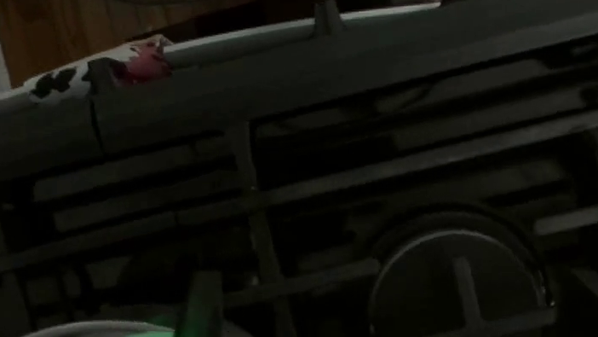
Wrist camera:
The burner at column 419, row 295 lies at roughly 39.1 cm from the camera.
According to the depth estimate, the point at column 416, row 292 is 39.1 cm from the camera.
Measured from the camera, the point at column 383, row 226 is 40.6 cm away.
